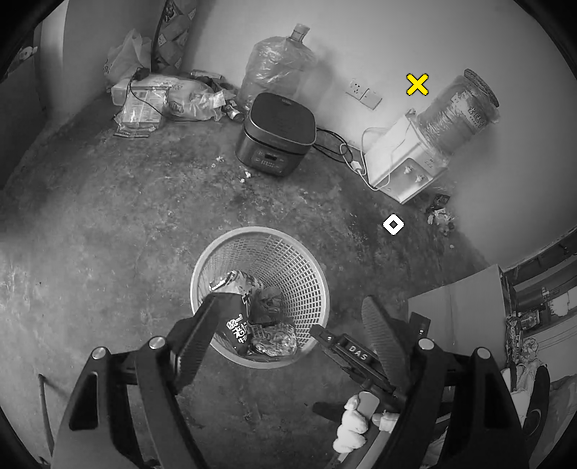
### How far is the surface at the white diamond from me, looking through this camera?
99.0 cm

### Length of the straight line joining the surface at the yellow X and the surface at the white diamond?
71.9 cm

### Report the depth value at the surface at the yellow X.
72.0 cm

